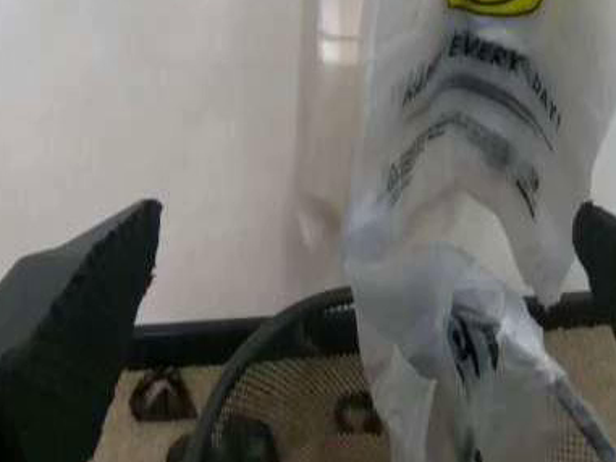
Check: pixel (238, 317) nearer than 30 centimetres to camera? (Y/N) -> N
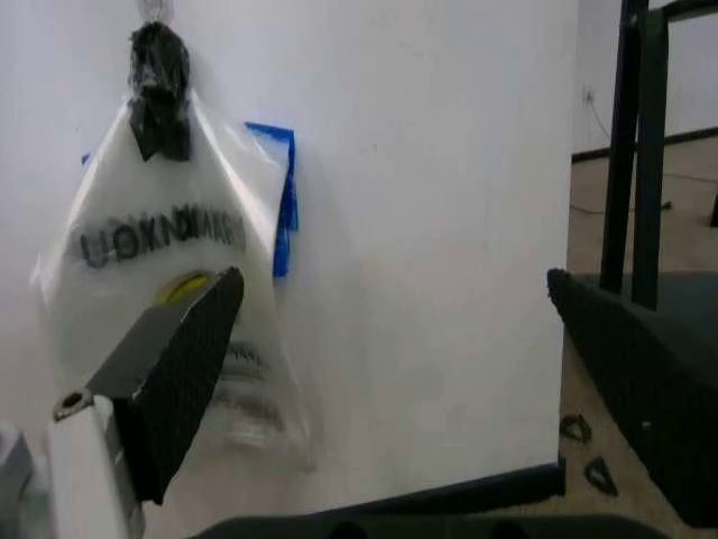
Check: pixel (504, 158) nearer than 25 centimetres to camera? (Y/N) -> N
